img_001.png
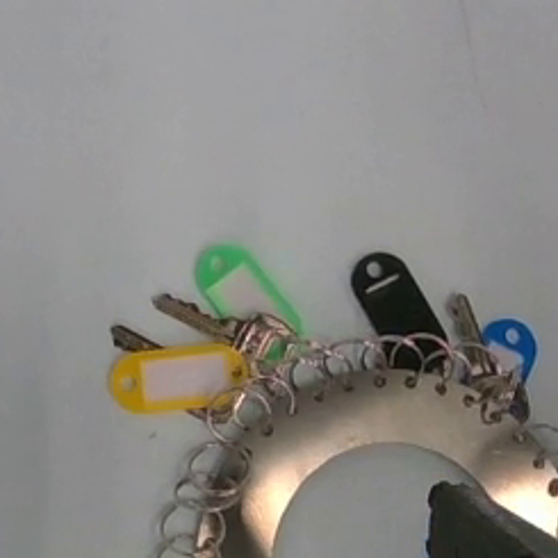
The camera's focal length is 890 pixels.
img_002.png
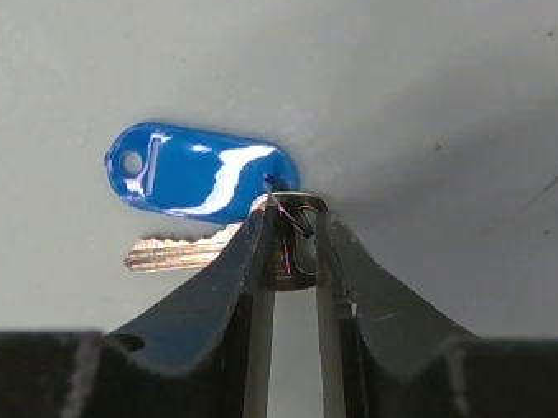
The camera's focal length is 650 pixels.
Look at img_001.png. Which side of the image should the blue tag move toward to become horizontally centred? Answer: Left.
